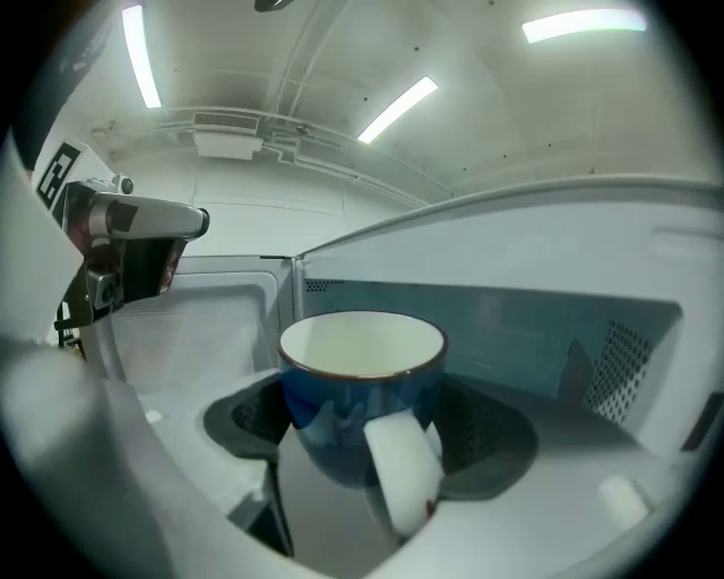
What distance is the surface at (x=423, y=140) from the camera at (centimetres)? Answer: Approximately 286.5 cm
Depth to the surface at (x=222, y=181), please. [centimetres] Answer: Approximately 209.0 cm
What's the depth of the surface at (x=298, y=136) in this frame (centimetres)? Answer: Approximately 208.8 cm
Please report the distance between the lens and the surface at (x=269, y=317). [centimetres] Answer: Approximately 22.8 cm
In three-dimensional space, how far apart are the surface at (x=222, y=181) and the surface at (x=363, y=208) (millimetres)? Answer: Approximately 2835 mm
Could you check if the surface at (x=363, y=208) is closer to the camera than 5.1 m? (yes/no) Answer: Yes
